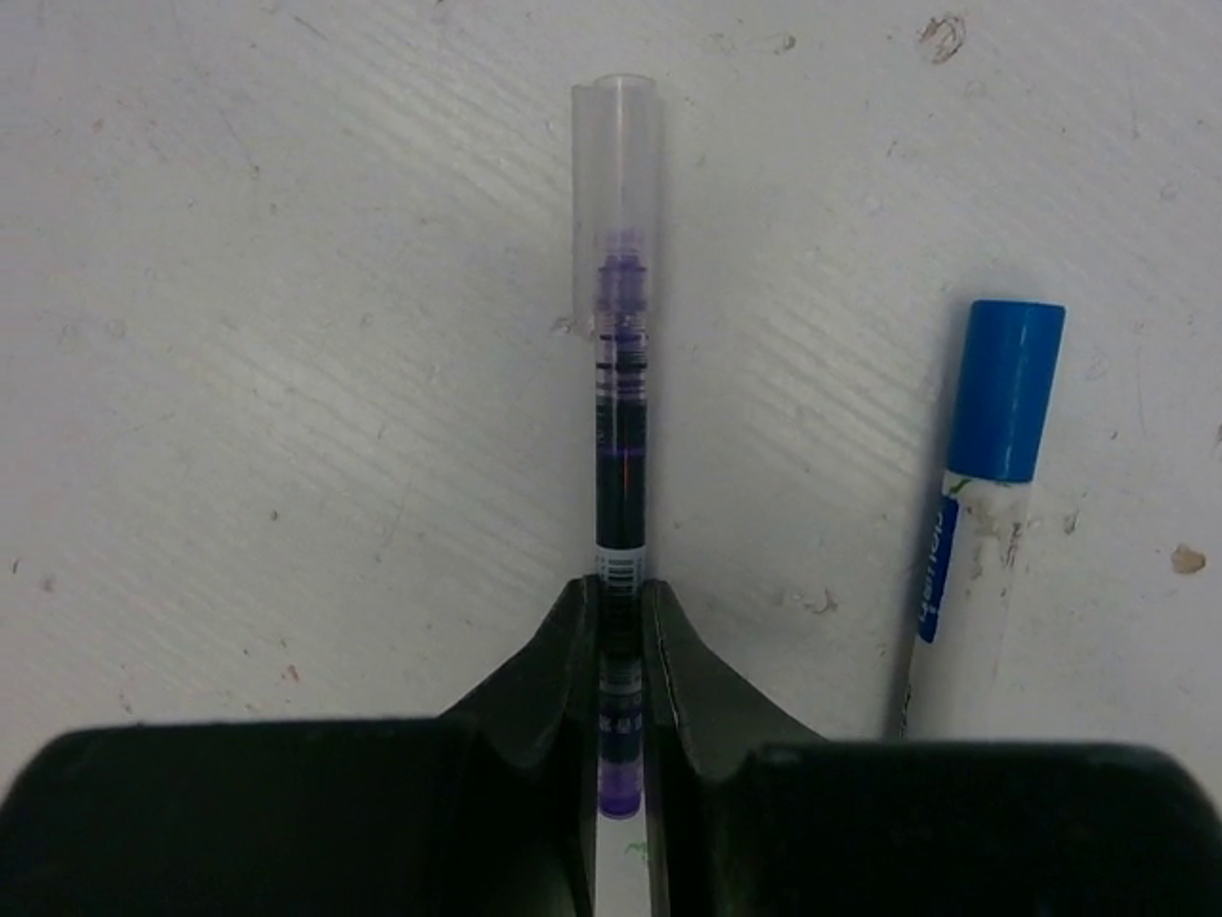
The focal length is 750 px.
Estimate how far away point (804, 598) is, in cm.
14.9
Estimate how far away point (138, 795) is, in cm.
3.2
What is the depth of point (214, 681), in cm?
16.1
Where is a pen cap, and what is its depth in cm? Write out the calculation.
Position in the image: (617, 109)
Edge pixels: (616, 75), (616, 310)
Size in pixels = 310 - 75 = 235 px
Physical size ~ 4.0 cm
Depth = focal length * physical size / size in pixels = 750 * 4.0 / 235 = 12.8 cm
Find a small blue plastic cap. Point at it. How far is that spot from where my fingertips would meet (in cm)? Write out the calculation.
Where the fingertips would meet: pixel (619, 560), depth ~ 14.9 cm
Small blue plastic cap: pixel (1012, 344), depth ~ 12.6 cm
Ahead = object depth - fingertip depth = 12.6 - 14.9 = -2.3 cm
Right of the fingertips ~ 6.7 cm
Down from the fingertips ~ -3.9 cm
Distance = sqrt(ahead**2 + right**2 + down**2) = sqrt((-2.3)**2 + 6.7**2 + (-3.9)**2) = 8.1 cm
